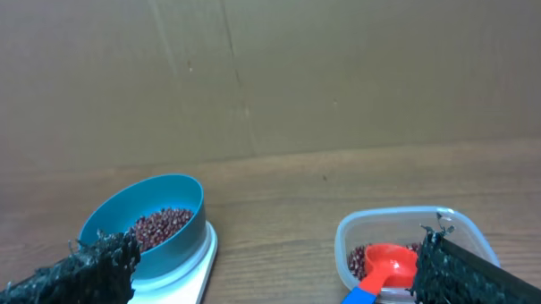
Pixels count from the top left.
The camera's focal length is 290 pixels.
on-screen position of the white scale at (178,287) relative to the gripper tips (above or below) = below
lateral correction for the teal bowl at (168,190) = left
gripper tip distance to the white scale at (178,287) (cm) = 34.7
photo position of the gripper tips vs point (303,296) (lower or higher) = higher
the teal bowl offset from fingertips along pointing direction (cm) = 32.6
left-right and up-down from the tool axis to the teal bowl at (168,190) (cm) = left by 18.6 and down by 20.0
